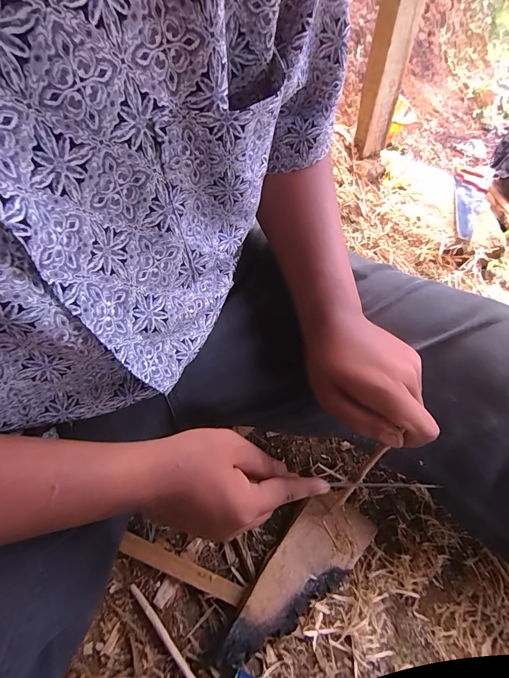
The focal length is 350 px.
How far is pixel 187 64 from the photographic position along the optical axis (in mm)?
177

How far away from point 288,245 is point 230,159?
12.3cm

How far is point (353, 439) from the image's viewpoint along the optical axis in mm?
376

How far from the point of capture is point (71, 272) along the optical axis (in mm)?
196

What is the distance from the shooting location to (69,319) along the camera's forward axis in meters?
0.20

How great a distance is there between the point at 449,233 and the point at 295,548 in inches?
32.37

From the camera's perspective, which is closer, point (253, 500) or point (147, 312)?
point (147, 312)

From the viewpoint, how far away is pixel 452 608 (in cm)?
42.0

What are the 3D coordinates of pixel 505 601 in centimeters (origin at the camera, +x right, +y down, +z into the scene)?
(29.6, 30.9, 42.3)

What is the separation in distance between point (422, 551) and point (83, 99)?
54.6cm

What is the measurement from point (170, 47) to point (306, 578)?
47.6 cm

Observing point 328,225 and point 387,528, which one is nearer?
point 328,225

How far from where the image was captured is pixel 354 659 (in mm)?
378

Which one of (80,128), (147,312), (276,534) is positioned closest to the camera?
(80,128)

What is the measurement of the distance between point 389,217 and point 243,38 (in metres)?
0.79

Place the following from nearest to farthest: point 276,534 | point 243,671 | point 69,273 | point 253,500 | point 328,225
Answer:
point 69,273, point 253,500, point 328,225, point 243,671, point 276,534

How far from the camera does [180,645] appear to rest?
37.3cm

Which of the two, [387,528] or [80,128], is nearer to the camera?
[80,128]

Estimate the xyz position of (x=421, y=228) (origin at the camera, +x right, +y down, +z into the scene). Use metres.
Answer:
(0.429, -0.285, 0.896)

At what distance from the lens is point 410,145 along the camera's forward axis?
76.95 inches

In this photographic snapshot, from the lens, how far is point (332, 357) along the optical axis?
295 millimetres

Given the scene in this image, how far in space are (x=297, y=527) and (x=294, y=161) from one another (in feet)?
1.30

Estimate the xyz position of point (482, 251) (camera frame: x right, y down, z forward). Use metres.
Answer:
(0.559, -0.215, 0.857)
